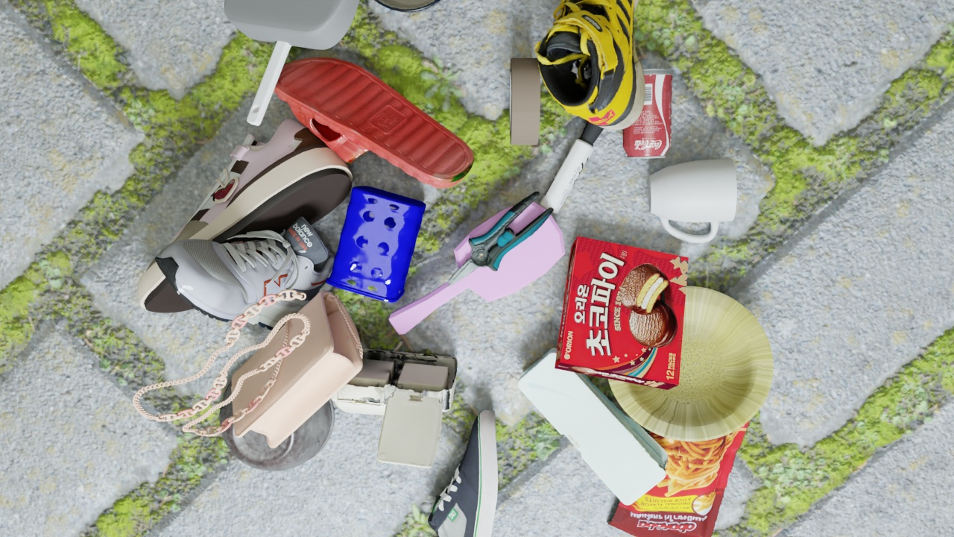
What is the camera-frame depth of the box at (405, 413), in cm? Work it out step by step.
Opposite edges: (330, 399), (452, 399)
True span across the line of sight: about 13.9 cm
Span in pixels = 452 - 330 = 122 px
Focal length: about 680 px
Distance = focal length * true span / span in pixels = 680 * 13.9 / 122 = 77.5 cm
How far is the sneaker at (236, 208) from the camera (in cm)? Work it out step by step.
Opposite edges: (137, 297), (340, 157)
True span across the line of sight: about 28.6 cm
Span in pixels = sqrt((340 - 137)^2 + (297 - 157)^2) = 247 px
Distance = focal length * true span / span in pixels = 680 * 28.6 / 247 = 78.7 cm
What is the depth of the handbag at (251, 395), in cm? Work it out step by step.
Opposite edges: (159, 421), (334, 294)
True span across the line of sight: about 22.8 cm
Span in pixels = sqrt((334 - 159)^2 + (421 - 294)^2) = 216 px
Distance = focal length * true span / span in pixels = 680 * 22.8 / 216 = 71.8 cm
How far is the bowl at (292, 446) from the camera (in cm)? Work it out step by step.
Opposite edges: (224, 441), (334, 412)
True span across the line of sight: about 14.1 cm
Span in pixels = sqrt((334 - 224)^2 + (441 - 412)^2) = 114 px
Distance = focal length * true span / span in pixels = 680 * 14.1 / 114 = 84.1 cm
